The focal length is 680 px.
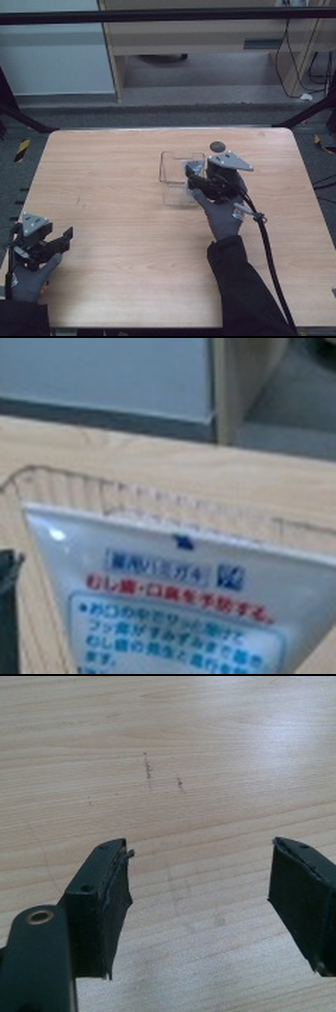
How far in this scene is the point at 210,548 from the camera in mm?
121

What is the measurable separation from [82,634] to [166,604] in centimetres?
1.6

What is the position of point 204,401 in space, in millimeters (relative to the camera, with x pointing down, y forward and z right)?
(-226, 1507, 77)

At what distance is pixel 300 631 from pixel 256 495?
294 millimetres

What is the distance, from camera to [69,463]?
433mm

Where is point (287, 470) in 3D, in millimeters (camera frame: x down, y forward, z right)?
(-21, 407, 70)

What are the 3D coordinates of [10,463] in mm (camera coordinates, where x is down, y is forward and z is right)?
(-27, 437, -102)

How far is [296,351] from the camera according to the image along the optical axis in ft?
6.435

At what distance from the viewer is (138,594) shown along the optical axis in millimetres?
124

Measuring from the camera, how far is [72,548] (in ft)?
0.381

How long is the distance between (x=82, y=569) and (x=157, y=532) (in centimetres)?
1.5

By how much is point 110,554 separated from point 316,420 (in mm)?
1564

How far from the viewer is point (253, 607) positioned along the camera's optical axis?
11.6cm

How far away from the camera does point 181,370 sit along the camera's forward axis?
4.865 ft

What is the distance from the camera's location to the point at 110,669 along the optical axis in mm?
125

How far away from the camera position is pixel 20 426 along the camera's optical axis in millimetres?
478

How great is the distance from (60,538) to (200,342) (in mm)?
1364
